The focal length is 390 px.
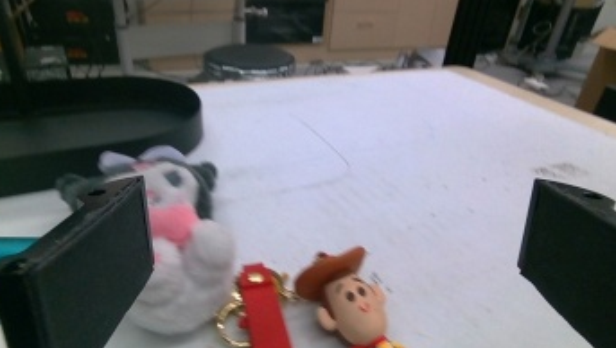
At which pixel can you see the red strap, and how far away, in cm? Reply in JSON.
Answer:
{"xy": [270, 329], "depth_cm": 17.2}

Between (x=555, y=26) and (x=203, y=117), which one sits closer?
(x=203, y=117)

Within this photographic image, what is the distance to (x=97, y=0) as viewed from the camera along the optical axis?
7.803 feet

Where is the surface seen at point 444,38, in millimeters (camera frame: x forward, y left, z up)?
(3423, -1188, 1184)

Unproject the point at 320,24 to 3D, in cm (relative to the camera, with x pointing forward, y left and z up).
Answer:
(290.9, -9.1, 112.1)

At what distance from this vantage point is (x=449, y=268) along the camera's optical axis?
23.8cm

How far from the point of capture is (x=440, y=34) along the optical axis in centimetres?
338.7

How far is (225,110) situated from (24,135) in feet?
0.608

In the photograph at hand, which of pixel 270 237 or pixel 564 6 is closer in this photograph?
pixel 270 237

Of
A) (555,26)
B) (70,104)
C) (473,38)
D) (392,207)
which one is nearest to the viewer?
(392,207)

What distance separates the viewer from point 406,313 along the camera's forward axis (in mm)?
206

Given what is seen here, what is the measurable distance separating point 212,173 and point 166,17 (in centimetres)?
238.9

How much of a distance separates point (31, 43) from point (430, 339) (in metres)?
2.903

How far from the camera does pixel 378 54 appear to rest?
3191mm

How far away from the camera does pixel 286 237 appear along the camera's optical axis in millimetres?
249

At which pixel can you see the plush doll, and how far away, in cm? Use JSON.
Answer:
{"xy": [176, 246], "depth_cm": 16.3}

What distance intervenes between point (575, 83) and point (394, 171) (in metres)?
3.373

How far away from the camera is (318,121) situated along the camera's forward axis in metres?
0.414

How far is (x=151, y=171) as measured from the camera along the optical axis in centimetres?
19.9
